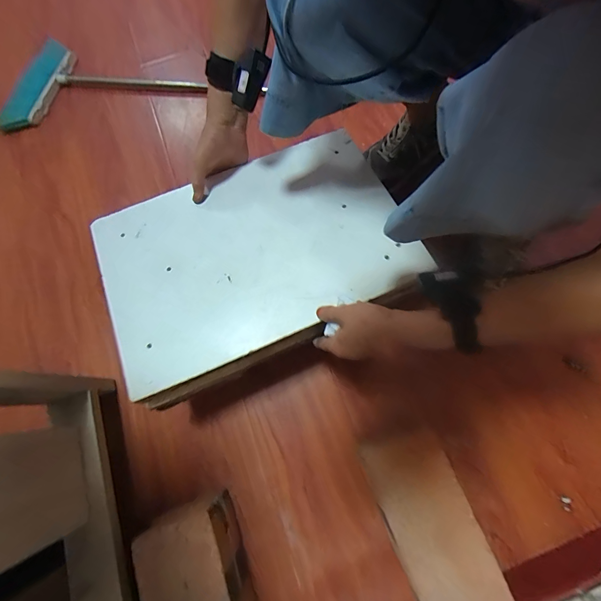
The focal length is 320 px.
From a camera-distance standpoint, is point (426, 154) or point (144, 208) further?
point (426, 154)

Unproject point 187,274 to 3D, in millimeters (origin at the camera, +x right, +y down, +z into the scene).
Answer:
(-169, -39, 478)

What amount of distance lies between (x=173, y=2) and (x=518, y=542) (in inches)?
57.40

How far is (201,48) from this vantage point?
850 mm

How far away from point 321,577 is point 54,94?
1187mm

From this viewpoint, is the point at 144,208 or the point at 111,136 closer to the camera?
the point at 144,208

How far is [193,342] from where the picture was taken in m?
0.431

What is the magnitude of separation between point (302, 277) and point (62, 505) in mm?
450

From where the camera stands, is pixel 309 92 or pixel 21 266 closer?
pixel 309 92

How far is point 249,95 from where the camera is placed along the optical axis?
42.8 centimetres

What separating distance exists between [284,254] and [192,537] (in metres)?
0.405

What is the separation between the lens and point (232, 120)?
1.561 feet

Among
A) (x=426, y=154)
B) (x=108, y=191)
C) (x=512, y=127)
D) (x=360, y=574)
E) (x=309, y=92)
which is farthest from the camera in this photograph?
(x=108, y=191)

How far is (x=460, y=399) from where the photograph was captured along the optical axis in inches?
22.43

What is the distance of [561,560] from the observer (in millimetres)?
472

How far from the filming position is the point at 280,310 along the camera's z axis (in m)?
0.447

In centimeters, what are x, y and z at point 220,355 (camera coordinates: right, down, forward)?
(-10.6, 7.3, 42.4)

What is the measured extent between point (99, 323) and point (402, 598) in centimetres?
70.2

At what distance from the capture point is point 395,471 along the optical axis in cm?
44.5

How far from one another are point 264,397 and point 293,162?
40.3 centimetres

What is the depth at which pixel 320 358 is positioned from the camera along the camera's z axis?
588 mm

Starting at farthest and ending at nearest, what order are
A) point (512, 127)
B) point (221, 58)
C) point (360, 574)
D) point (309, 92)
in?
point (360, 574), point (221, 58), point (309, 92), point (512, 127)

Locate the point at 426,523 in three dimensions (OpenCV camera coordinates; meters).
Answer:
(0.165, 0.292, 0.421)
